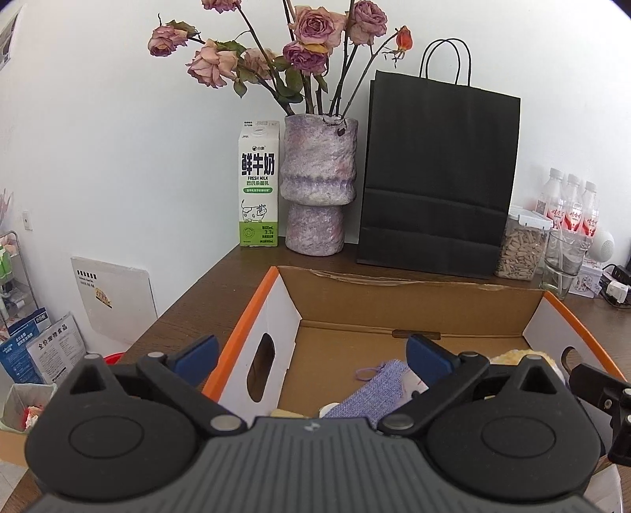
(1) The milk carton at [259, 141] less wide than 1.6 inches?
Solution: No.
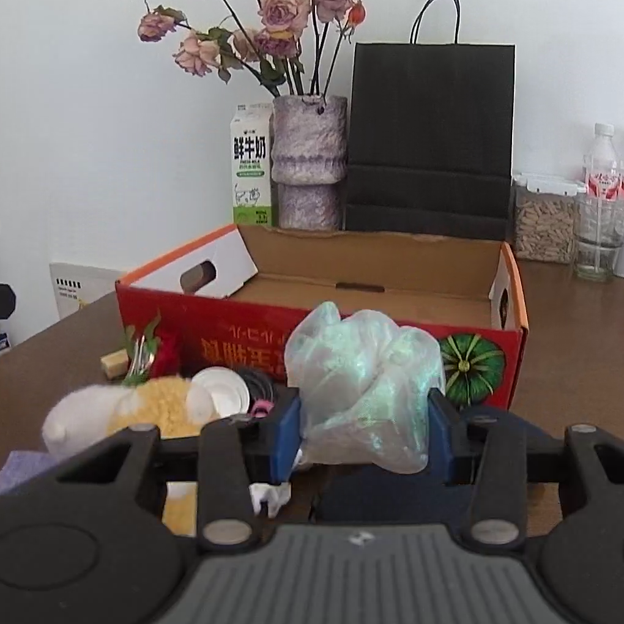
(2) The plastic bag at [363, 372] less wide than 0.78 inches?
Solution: No.
